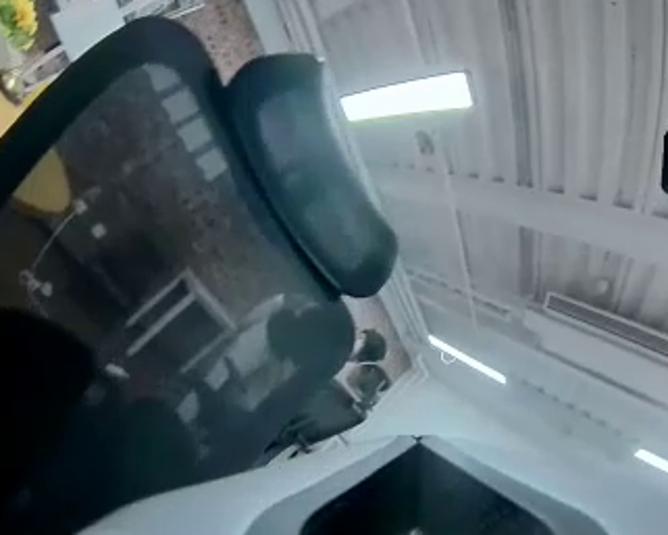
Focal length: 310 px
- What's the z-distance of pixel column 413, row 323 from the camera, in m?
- 3.748 metres
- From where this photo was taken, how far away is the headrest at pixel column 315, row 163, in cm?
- 40.1 centimetres
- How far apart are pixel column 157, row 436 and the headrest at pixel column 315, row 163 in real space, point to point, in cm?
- 36.6 centimetres
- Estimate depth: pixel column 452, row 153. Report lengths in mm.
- 2229 millimetres
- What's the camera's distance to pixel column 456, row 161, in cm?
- 224.8 centimetres
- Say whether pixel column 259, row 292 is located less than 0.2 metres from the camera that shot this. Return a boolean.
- false
